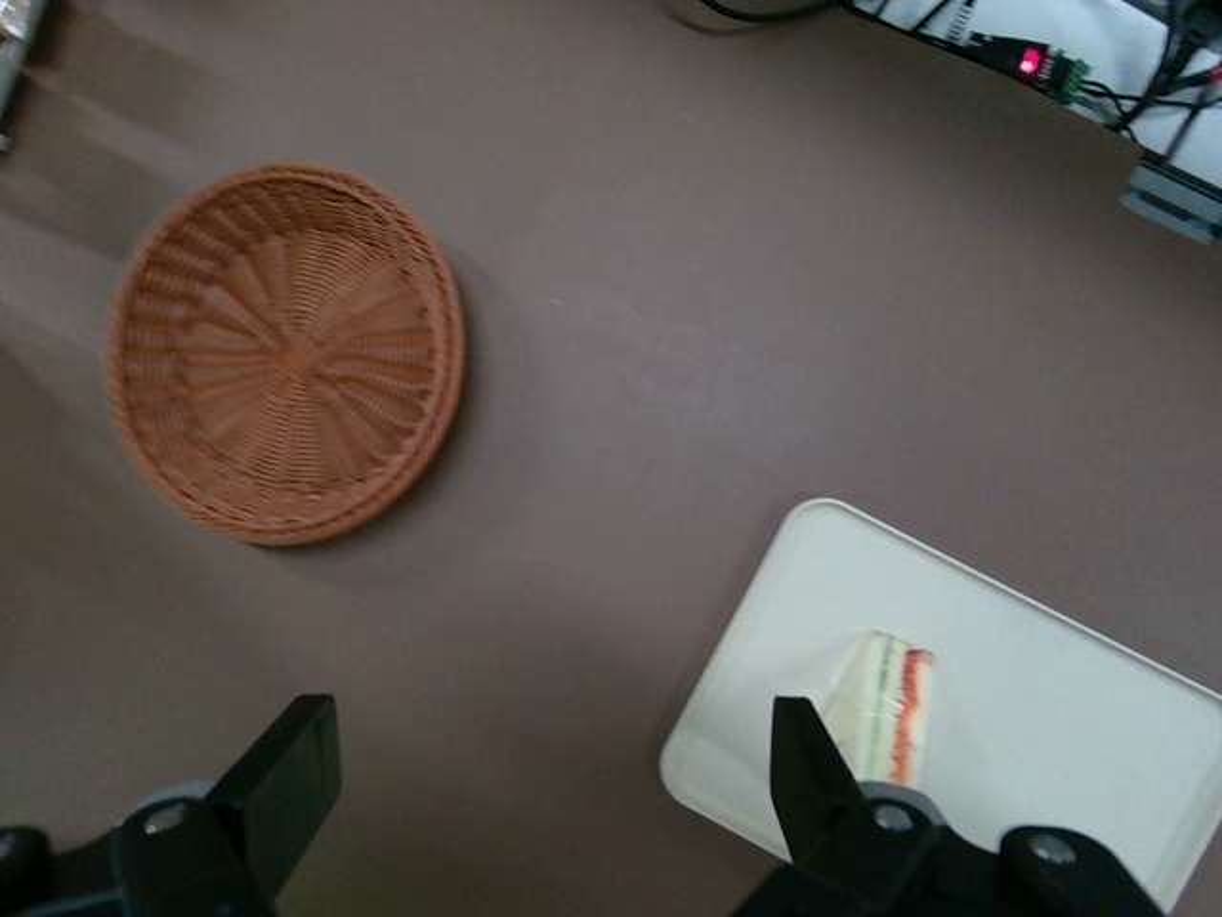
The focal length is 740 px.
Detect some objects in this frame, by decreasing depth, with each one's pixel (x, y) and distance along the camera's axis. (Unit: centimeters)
brown wicker basket: [287, 356], 60.9 cm
white rectangular tray: [1037, 717], 55.6 cm

